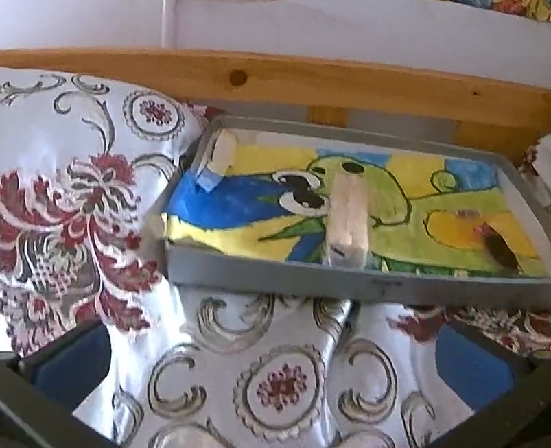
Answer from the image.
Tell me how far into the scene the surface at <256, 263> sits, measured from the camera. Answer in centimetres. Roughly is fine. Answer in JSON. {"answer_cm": 37}
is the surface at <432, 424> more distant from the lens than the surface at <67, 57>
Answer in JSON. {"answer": false}
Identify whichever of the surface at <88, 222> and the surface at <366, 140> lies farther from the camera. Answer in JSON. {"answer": "surface at <366, 140>"}
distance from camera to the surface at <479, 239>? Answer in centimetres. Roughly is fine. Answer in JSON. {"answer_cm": 47}
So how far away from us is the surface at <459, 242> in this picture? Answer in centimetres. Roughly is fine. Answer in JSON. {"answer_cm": 47}
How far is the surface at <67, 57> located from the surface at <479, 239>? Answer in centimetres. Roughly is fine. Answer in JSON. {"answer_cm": 49}
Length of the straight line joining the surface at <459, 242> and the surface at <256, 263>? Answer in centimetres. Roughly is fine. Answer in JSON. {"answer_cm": 21}
